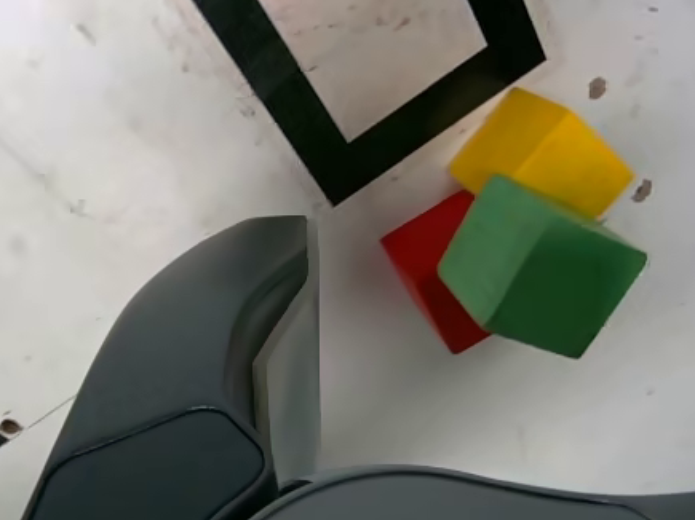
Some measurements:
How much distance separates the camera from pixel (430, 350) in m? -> 0.287
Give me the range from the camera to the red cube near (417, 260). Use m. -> 0.240
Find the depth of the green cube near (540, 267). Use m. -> 0.190
